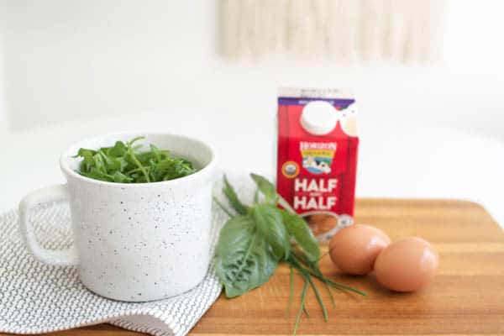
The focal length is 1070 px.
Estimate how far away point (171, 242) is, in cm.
75.6
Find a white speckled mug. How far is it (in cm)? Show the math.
Pixel: (133, 225)
Edge pixels: (24, 235), (211, 217)
Size in pixels = √((211 − 24)² + (235 − 217)²) = 188 px
True size ≈ 13.3 cm
Distance from the camera = focal length × true size / size in pixels = 1070 × 13.3 / 188 = 75.7 cm
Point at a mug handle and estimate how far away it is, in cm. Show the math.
Pixel: (30, 233)
Edge pixels: (38, 190), (52, 264)
Size in pixels = √((52 − 38)² + (264 − 190)²) = 75 px
True size ≈ 5.4 cm
Distance from the camera = focal length × true size / size in pixels = 1070 × 5.4 / 75 = 77.0 cm
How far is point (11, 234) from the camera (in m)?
0.862
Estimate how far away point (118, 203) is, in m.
0.734
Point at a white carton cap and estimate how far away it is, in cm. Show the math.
Pixel: (318, 118)
Edge pixels: (301, 118), (337, 116)
Size in pixels = √((337 − 301)² + (118 − 116)²) = 36 px
True size ≈ 2.9 cm
Distance from the camera = focal length × true size / size in pixels = 1070 × 2.9 / 36 = 86.2 cm
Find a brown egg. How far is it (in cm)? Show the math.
Pixel: (406, 265)
Edge pixels: (376, 276), (436, 253)
Size in pixels = √((436 − 376)² + (276 − 253)²) = 64 px
True size ≈ 4.7 cm
Distance from the camera = focal length × true size / size in pixels = 1070 × 4.7 / 64 = 78.6 cm
